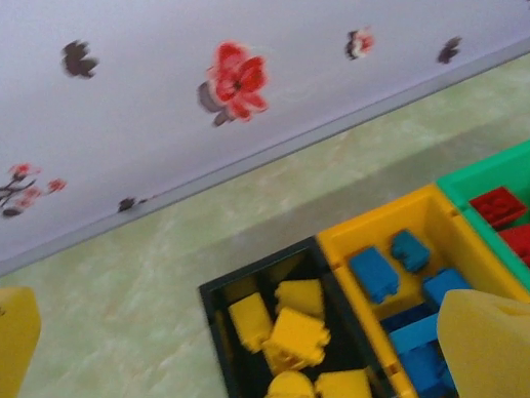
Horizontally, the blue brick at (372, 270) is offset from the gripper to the right.
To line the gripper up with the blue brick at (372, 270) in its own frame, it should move 12.8 cm right and 20.8 cm down.
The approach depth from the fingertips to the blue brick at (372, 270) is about 21.6 cm.
